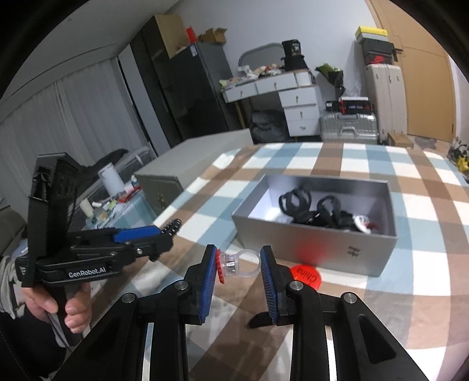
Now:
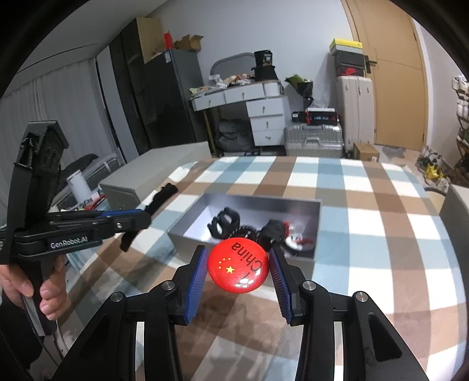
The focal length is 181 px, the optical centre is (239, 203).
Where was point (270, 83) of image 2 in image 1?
[302, 73]
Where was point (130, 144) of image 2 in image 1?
[160, 138]
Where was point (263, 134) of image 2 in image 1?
[297, 124]
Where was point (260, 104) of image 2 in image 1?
[293, 93]
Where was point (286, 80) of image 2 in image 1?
[316, 69]
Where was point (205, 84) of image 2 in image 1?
[234, 76]
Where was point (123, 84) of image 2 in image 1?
[149, 80]
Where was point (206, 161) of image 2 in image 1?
[250, 148]
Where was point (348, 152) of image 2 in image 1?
[383, 142]
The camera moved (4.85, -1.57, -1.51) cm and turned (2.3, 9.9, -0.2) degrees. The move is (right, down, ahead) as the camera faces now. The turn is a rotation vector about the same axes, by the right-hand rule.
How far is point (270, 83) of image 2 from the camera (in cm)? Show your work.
Same point in image 1: (302, 73)
Lens distortion: too large to triangulate
Estimated depth ≈ 133.5 cm
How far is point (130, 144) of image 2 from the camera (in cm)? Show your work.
Same point in image 1: (160, 138)
Lens distortion: too large to triangulate
Estimated depth ≈ 251.1 cm
